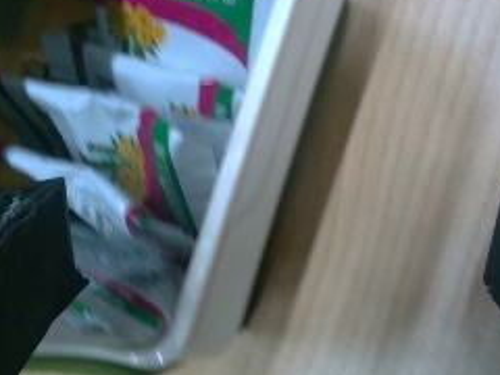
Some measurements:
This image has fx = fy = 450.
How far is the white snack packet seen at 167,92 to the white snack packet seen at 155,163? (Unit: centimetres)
3.0
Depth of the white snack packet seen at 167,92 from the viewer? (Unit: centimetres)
14.1
